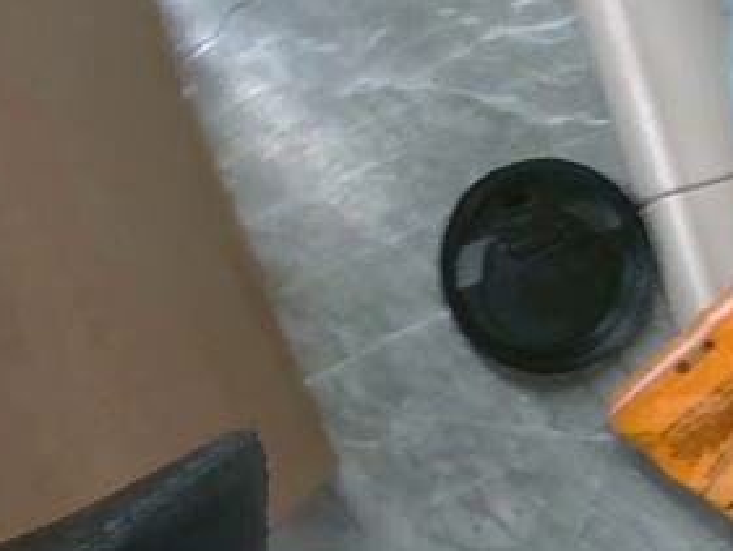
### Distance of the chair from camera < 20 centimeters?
can't see any chair

### Estimate depth: point x=251, y=520. (in centimetres) A rough figure will do. Leave out the unit.
14

### Give me the range from the camera to the takeout coffee. (in centimetres) A rough figure will do. Leave out the unit.
44

